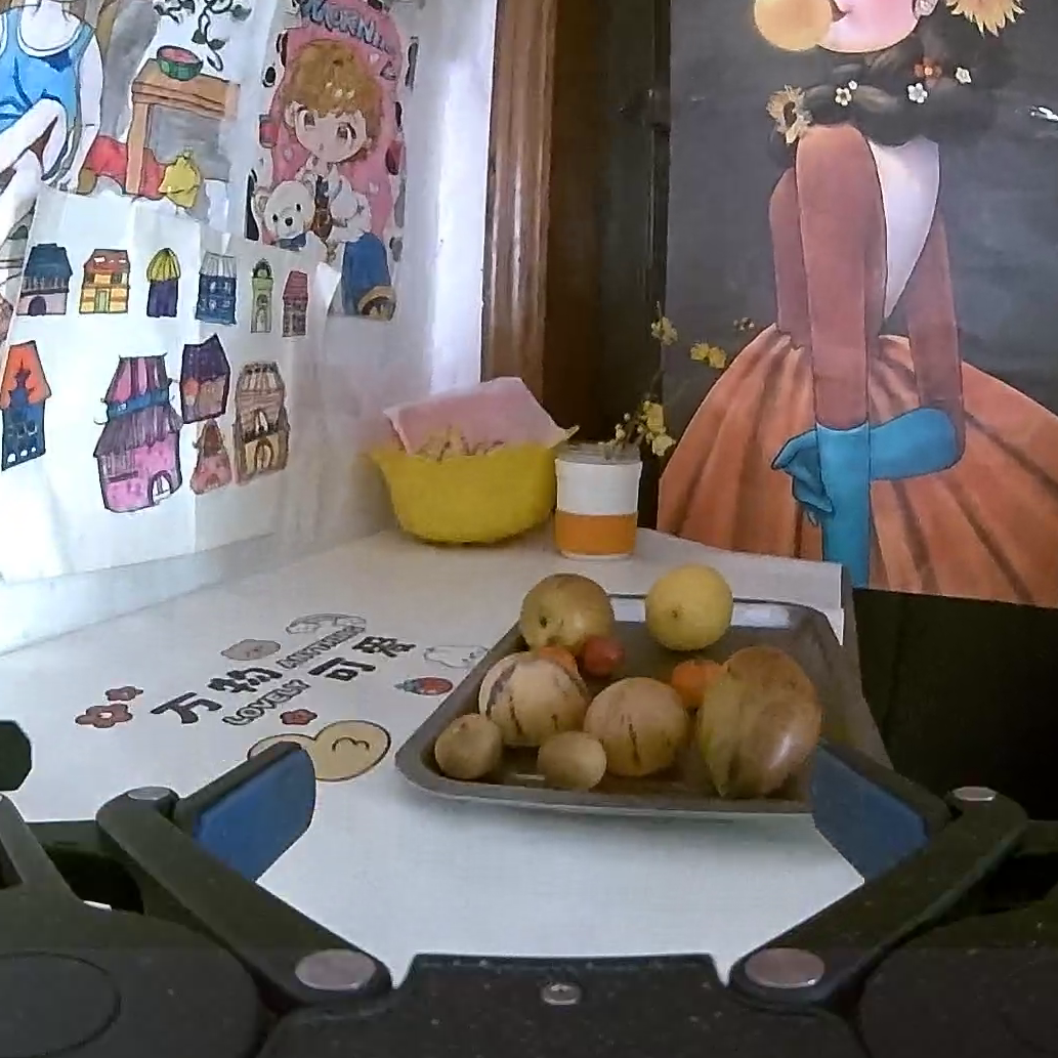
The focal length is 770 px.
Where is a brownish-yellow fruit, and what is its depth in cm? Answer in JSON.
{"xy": [566, 609], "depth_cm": 45.0}
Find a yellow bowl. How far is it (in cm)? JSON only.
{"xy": [499, 494], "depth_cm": 73.1}
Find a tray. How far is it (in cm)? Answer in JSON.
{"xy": [795, 628], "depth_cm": 51.7}
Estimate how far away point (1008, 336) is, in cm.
86.3
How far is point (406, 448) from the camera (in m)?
0.733
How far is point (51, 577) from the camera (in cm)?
43.8
